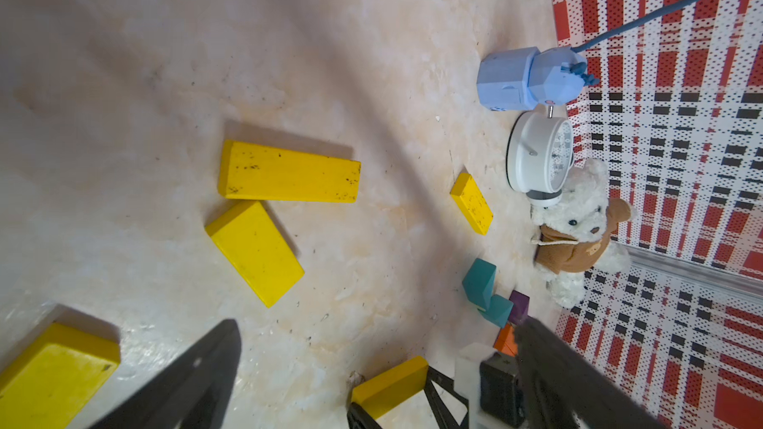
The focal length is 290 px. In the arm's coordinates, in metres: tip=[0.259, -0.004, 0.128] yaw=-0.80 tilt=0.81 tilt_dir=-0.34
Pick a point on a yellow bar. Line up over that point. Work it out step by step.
Yellow bar: pixel (264, 172)
Going straight down, the gripper lands at: (258, 247)
Error right in the picture ≈ 0.006 m
Error up in the picture ≈ 0.042 m
Picture right, in the arm's axes = (cos(yaw), sin(yaw)) = (cos(-0.80), sin(-0.80)) = (0.697, -0.717)
Picture up, in the arm's axes = (-sin(yaw), cos(yaw)) = (0.717, 0.697)
Move = error right × picture right + error up × picture up = 0.006 × (0.697, -0.717) + 0.042 × (0.717, 0.697) = (0.034, 0.025) m
Goal = tip + move = (0.259, -0.004) + (0.034, 0.025) = (0.293, 0.021) m
Distance to move = √(0.034² + 0.025²) = 0.042 m
Lined up before moving (within 0.02 m)? 0.042 ≥ 0.02, so no
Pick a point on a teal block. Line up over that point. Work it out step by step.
Teal block: pixel (478, 281)
Going straight down, the gripper lands at: (258, 247)
Error right in the picture ≈ 0.276 m
Error up in the picture ≈ -0.118 m
Picture right, in the arm's axes = (cos(yaw), sin(yaw)) = (cos(-0.80), sin(-0.80)) = (0.697, -0.717)
Picture up, in the arm's axes = (-sin(yaw), cos(yaw)) = (0.717, 0.697)
Move = error right × picture right + error up × picture up = 0.276 × (0.697, -0.717) + (-0.118) × (0.717, 0.697) = (0.108, -0.280) m
Goal = tip + move = (0.259, -0.004) + (0.108, -0.280) = (0.367, -0.284) m
Distance to move = √(0.108² + (-0.280)²) = 0.300 m
Lined up before moving (within 0.02 m)? 0.300 ≥ 0.02, so no
